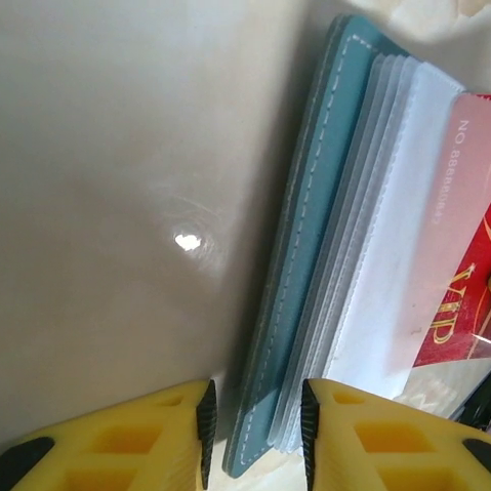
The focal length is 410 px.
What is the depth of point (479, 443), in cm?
6.2
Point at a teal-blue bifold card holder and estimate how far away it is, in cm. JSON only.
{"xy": [288, 267], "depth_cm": 8.0}
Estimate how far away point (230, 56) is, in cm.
6.4
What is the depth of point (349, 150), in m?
0.08
